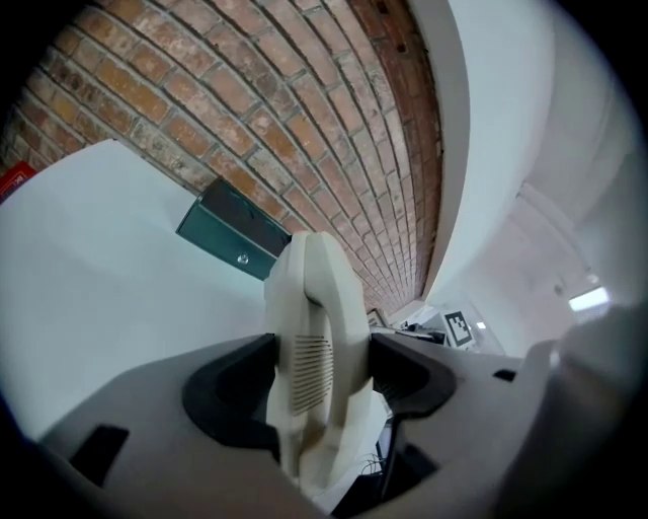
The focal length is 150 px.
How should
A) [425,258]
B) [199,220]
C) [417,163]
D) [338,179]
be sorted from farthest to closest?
[425,258] > [417,163] > [338,179] > [199,220]

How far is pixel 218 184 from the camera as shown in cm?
25.5

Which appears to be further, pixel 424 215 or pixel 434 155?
pixel 424 215

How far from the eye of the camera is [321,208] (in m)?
0.452

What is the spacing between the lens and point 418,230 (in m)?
0.783

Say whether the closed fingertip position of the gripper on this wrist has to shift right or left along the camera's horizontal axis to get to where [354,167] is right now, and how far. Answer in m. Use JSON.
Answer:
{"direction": "right", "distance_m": 0.081}

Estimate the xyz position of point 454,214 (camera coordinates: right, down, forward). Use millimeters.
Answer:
(605, -211, 569)

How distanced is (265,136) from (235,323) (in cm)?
36.5

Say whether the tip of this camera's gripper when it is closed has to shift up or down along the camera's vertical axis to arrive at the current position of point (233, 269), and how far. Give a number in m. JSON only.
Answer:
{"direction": "up", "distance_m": 0.036}

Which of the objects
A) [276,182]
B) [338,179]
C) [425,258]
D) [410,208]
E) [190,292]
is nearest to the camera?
[190,292]

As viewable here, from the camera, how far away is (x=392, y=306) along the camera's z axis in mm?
2039

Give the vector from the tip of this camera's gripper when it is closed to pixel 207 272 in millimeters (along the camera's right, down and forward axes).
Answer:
(-197, -33, 104)

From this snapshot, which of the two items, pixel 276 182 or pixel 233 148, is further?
pixel 276 182

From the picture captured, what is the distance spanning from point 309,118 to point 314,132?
0.112 ft

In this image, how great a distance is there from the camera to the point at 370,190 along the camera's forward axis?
46.9 centimetres

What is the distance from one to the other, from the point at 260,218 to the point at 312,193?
0.159m

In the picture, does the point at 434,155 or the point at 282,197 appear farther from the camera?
the point at 434,155

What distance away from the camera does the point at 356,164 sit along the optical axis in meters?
0.387

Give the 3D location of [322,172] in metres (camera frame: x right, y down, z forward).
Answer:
(-0.003, -0.229, 0.371)

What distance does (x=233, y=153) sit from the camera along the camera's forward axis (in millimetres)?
259

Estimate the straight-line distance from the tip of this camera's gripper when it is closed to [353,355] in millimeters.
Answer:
41

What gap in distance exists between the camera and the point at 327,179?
39.2 cm

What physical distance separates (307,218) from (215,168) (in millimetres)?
279

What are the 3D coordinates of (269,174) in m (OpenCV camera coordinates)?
(-0.127, -0.202, 0.326)

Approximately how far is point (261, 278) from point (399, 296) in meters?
1.839

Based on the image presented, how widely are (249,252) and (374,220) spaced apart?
0.487 meters

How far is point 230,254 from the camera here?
25.4cm
